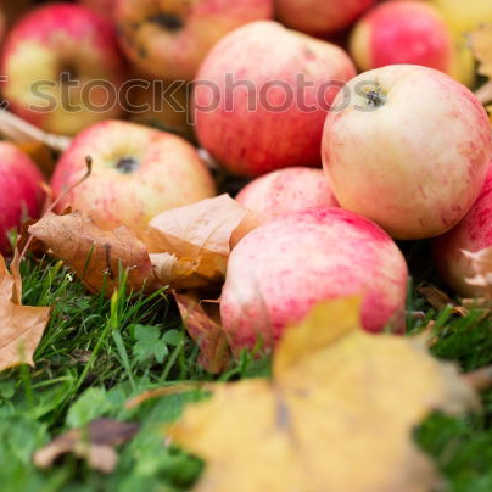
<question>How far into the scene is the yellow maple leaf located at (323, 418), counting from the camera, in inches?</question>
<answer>About 12.8 inches.</answer>
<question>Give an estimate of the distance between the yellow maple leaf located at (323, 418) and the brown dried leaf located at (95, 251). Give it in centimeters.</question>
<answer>About 13.0 centimeters.</answer>
